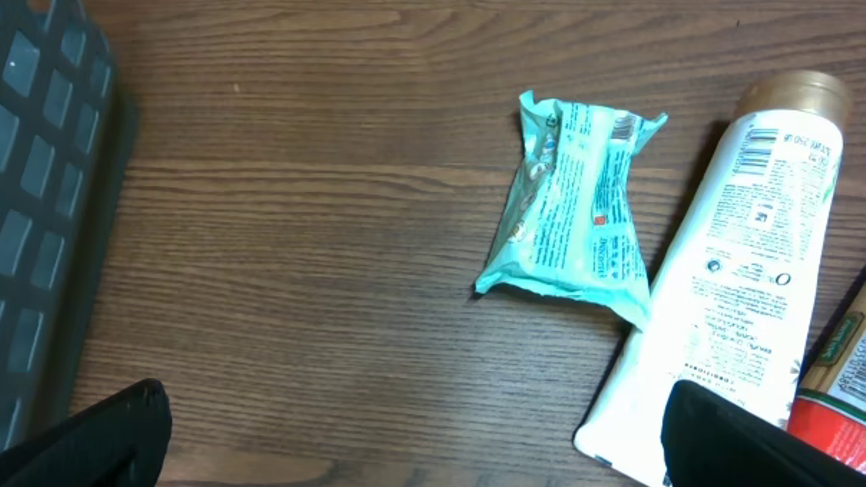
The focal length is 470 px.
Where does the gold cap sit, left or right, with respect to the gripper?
right

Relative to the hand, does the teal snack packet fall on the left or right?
right

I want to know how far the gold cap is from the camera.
approximately 0.222 m

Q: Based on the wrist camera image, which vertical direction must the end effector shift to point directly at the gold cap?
up

